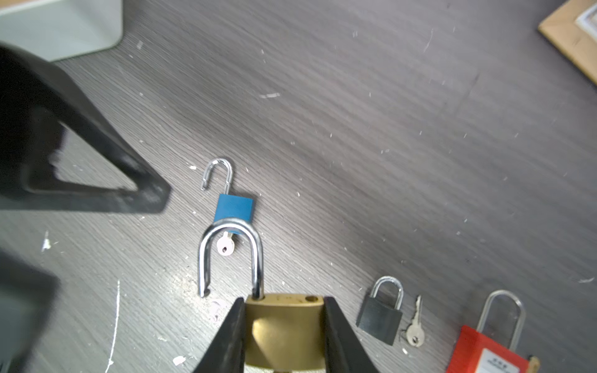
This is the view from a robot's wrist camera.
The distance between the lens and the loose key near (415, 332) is 18.7 centimeters.
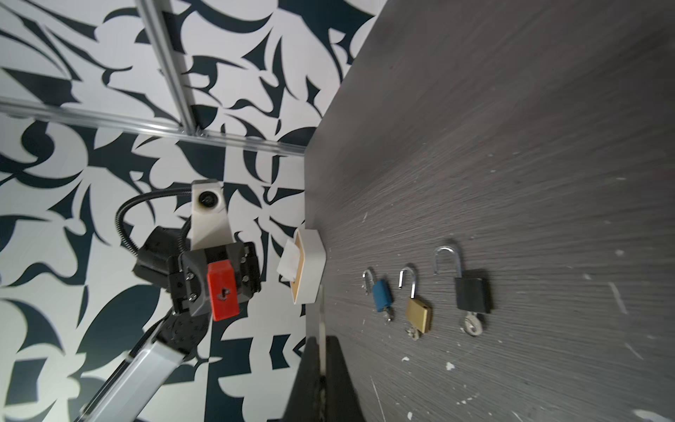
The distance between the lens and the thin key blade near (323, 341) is 9.2 centimeters.
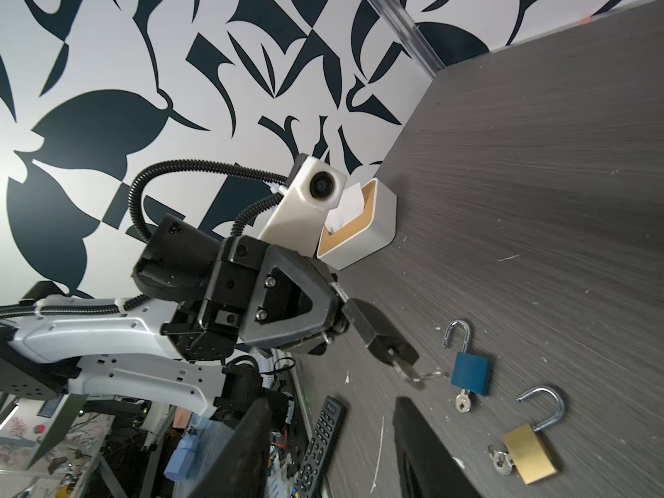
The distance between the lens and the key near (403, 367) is 11.7 centimeters.
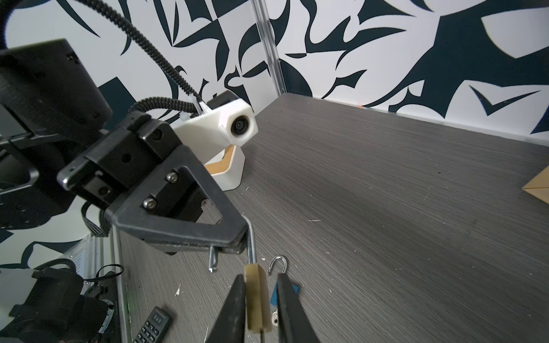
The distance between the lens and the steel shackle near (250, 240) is 11.3 centimeters.
